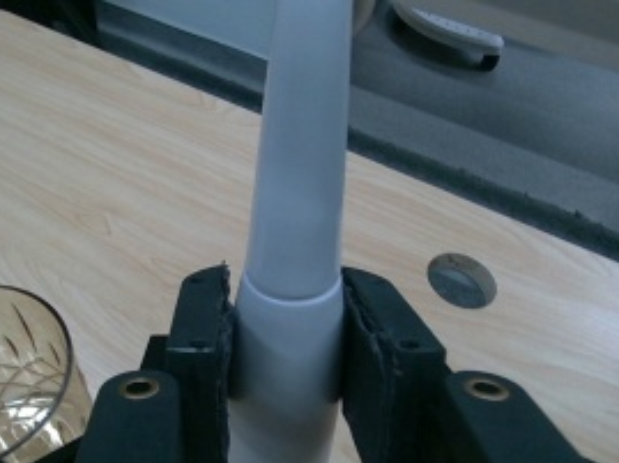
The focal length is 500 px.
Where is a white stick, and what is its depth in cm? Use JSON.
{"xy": [288, 302], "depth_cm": 8.5}
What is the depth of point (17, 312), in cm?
22.0
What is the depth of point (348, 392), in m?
0.093
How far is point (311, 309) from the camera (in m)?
0.085
